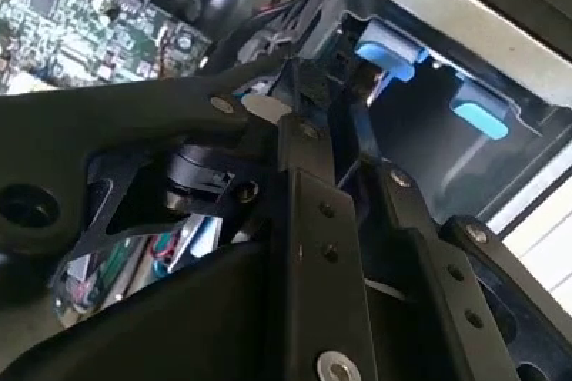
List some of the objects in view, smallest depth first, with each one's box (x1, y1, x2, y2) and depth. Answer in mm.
- blue plastic latch: [355, 20, 424, 83], 146 mm
- blue plastic latch: [451, 81, 509, 141], 150 mm

